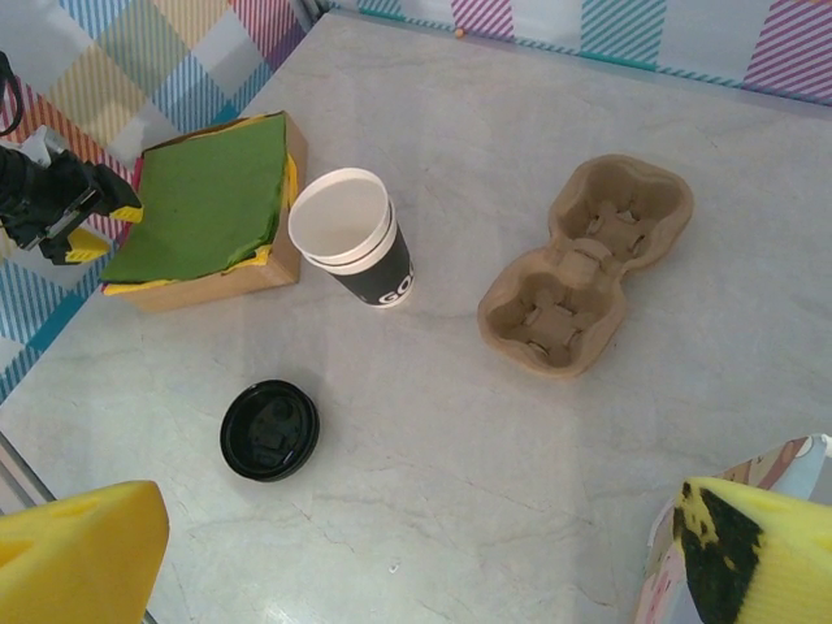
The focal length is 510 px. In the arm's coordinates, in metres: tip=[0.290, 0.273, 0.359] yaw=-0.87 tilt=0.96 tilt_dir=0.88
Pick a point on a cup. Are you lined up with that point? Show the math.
Cup: pixel (345, 230)
Spot straight below the gripper: (528, 558)
Error right in the image ≈ -0.126 m
Error up in the image ≈ 0.262 m
Image right, in the arm's axes = (cos(yaw), sin(yaw)) = (cos(-0.87), sin(-0.87)) = (0.645, -0.764)
Image up, in the arm's axes = (-sin(yaw), cos(yaw)) = (0.764, 0.645)
Move = error right * image right + error up * image up = -0.126 * (0.645, -0.764) + 0.262 * (0.764, 0.645) = (0.119, 0.265) m
Target = tip + move = (0.290, 0.273) + (0.119, 0.265) = (0.409, 0.538) m
Distance to move = sqrt(0.119^2 + 0.265^2) = 0.290 m
Lined up (within 0.02 m)? 0.290 >= 0.02, so no
